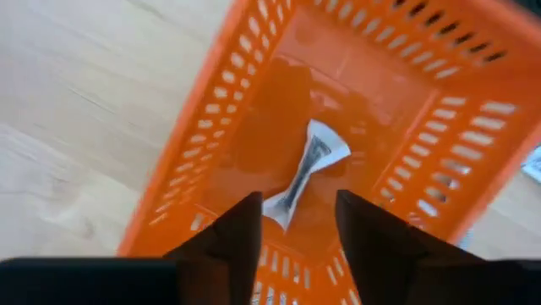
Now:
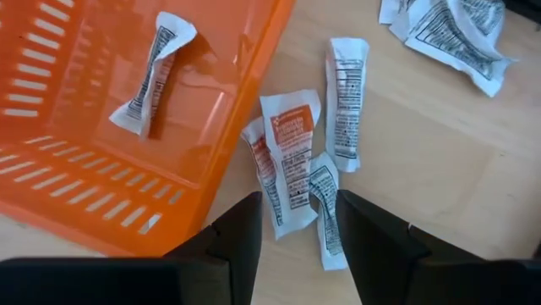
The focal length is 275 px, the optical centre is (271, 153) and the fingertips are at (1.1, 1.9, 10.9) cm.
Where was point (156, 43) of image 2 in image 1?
[309, 154]
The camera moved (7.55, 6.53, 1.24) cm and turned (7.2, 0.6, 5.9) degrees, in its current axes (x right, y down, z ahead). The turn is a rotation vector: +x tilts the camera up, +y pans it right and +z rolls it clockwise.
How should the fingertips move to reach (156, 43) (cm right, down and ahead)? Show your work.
Match in image 1: (309, 154)
Lens distortion: small
With the camera's turn undone = (309, 154) rotated by (-7.2, -0.6, -5.9) degrees = (308, 185)
Parallax in x = 308 - 156 = 152 px
Pixels from centre = 308 - 271 = 37 px
Depth = (focal length * move right - pixels from centre * move ahead) / parallax = (275 * 7.55 - 37 * 1.24) / 152 = (2076.25 - 45.88) / 152 = 2030.37 / 152 = 13.4 cm
Right of the camera = (x - centre x) * depth / focal length = (156 - 271) * 13.4 / 275 = -5.6 cm
Down from the camera = (y - centre y) * depth / focal length = (43 - 153) * 13.4 / 275 = -5.4 cm
Offset = (right, down, depth) - fingertips = (-5.6, -5.4, 13.4) - (1.1, 1.9, 10.9) = (-6.7, -7.3, 2.5) cm
Would closing now pinch that exact spot? no
